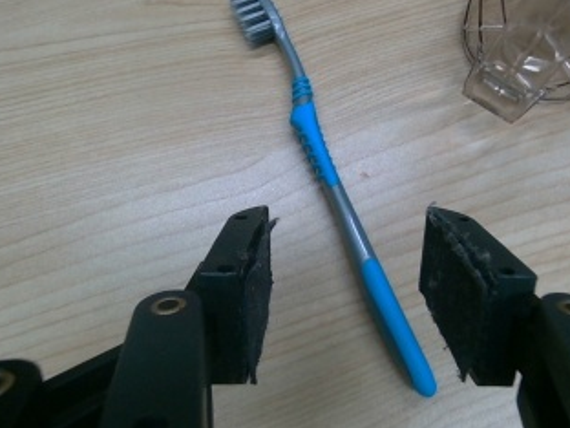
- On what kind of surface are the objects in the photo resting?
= They are resting on a pale surface with a wood-grain appearance.
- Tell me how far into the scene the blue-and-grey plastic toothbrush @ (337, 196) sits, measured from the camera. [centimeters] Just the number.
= 14.9
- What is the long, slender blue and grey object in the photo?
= It is a toothbrush.
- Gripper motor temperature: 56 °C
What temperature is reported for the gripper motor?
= The reported gripper motor temperature is 56 °C.
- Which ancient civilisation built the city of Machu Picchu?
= The Inca civilisation
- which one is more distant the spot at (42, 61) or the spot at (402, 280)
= spot at (42, 61)
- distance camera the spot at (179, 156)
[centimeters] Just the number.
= 16.7
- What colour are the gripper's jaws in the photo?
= The gripper's jaws are black.
